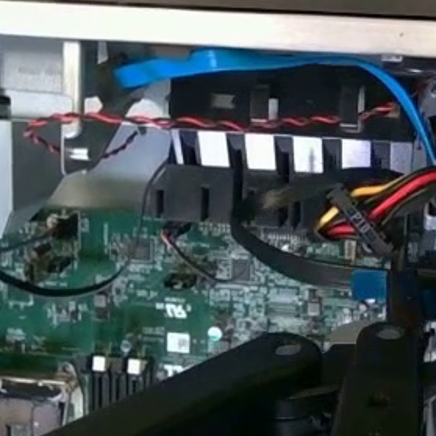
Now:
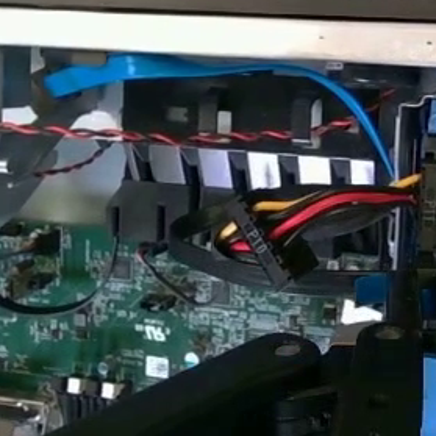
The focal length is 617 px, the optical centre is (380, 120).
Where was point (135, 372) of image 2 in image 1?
[156, 349]
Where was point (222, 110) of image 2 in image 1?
[272, 97]
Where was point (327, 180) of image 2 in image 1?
[366, 161]
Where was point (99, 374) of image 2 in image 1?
[121, 351]
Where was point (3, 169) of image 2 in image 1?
[84, 156]
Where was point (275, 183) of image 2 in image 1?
[318, 165]
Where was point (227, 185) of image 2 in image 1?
[270, 167]
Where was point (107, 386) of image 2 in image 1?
[132, 362]
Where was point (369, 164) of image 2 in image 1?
[408, 146]
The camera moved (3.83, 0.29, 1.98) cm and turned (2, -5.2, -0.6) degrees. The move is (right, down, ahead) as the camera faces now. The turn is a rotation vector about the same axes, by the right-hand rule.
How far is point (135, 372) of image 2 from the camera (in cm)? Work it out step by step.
Match in image 1: (156, 349)
Lens distortion: small
Without the rotation = (156, 349) rotated by (-2, 5.2, 0.6) degrees = (213, 365)
Parallax in x = 213 − 135 = 78 px
Pixels from centre = 213 − 380 = -167 px
Depth = (focal length × move right − pixels from centre × move ahead) ÷ parallax = (617 × 3.83 − (-167) × 1.98) ÷ 78 = (2363.11 − (-330.66)) ÷ 78 = 2693.77 ÷ 78 = 34.5 cm
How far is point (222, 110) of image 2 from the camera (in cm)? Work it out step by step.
Match in image 1: (272, 97)
Lens distortion: small
Without the rotation = (272, 97) rotated by (-2, 5.2, 0.6) degrees = (329, 118)
Parallax in x = 329 − 222 = 107 px
Pixels from centre = 329 − 380 = -51 px
Depth = (focal length × move right − pixels from centre × move ahead) ÷ parallax = (617 × 3.83 − (-51) × 1.98) ÷ 107 = (2363.11 − (-100.98)) ÷ 107 = 2464.09 ÷ 107 = 23.0 cm
